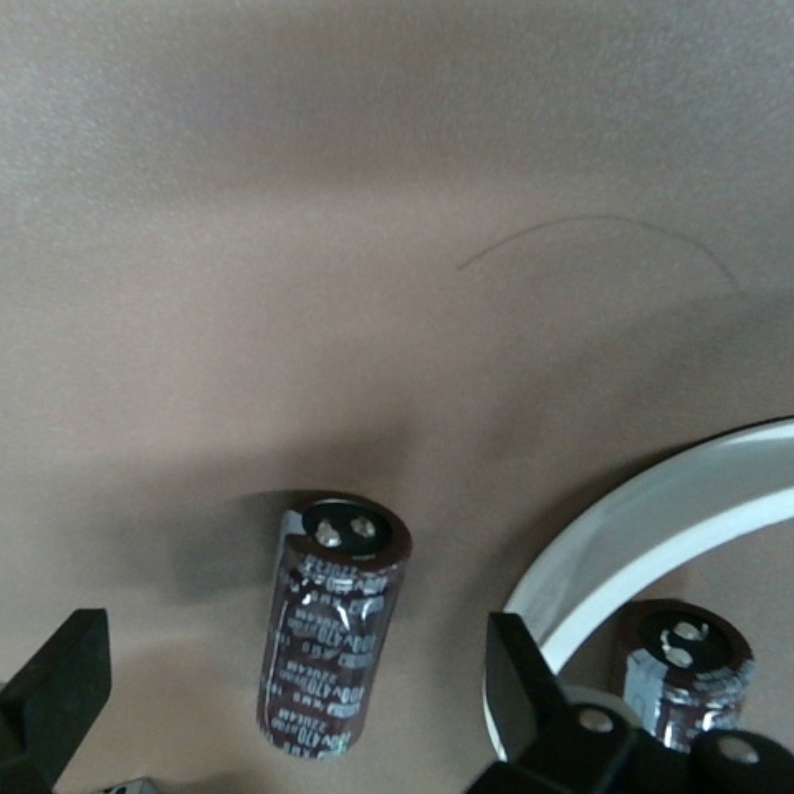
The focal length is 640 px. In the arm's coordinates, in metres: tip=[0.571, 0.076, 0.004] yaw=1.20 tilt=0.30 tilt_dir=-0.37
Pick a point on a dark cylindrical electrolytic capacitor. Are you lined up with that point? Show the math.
Dark cylindrical electrolytic capacitor: pixel (344, 545)
Spot straight below the gripper: (297, 646)
Gap right in the image ≈ 0.012 m
Gap up in the image ≈ 0.037 m
Image right, in the arm's axes = (cos(yaw), sin(yaw)) = (cos(1.20), sin(1.20)) = (0.362, 0.932)
Image up, in the arm's axes = (-sin(yaw), cos(yaw)) = (-0.932, 0.362)
Move = gap right × image right + gap up × image up = 0.012 × (0.362, 0.932) + 0.037 × (-0.932, 0.362) = (-0.030, 0.025) m
Target = tip + move = (0.571, 0.076) + (-0.030, 0.025) = (0.541, 0.101) m
Distance to move = √((-0.030)² + 0.025²) = 0.039 m
Lined up (within 0.02 m)? 0.039 ≥ 0.02, so no
